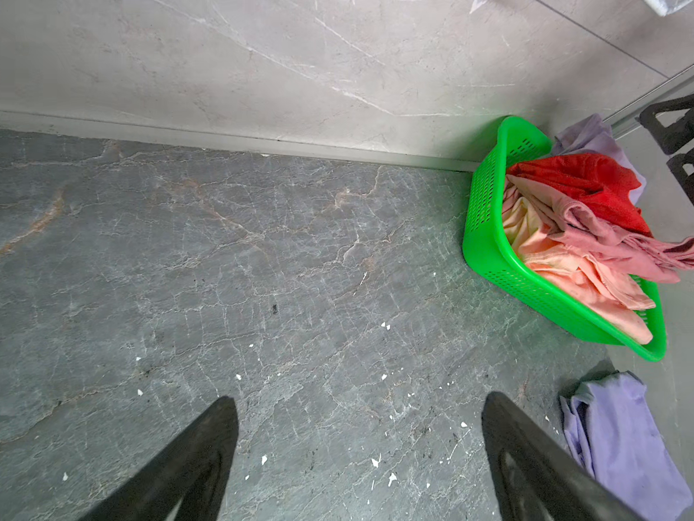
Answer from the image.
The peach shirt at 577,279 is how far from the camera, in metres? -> around 0.373 m
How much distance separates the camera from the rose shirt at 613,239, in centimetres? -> around 34.6 cm
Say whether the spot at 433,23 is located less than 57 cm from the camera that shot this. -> yes
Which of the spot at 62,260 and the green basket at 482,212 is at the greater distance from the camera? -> the green basket at 482,212
